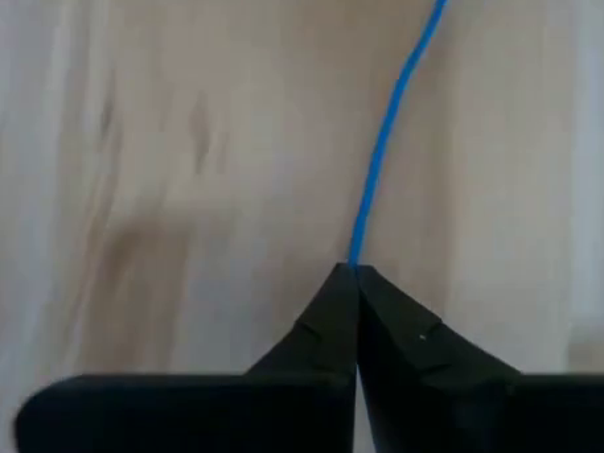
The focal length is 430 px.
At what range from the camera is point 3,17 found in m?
0.099

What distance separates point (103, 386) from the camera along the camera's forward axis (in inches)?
1.38

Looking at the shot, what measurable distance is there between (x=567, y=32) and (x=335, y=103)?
0.229ft

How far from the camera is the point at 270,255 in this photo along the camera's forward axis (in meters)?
0.105

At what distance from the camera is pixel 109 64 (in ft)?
0.334

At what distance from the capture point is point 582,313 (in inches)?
4.51

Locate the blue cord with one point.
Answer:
[357,252]

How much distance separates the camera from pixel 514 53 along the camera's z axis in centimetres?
11.3

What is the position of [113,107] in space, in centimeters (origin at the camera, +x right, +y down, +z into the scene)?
(-4.5, -2.8, 10.2)

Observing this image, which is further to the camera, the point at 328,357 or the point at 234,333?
the point at 234,333

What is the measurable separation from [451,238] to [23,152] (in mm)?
106

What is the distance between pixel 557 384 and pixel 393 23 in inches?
3.94

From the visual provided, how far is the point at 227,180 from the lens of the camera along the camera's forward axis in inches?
4.12

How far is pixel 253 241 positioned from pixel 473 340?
6.3cm

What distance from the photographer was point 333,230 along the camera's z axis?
107 mm

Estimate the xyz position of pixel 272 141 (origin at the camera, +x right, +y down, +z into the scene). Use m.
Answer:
(-0.007, -0.021, 0.106)
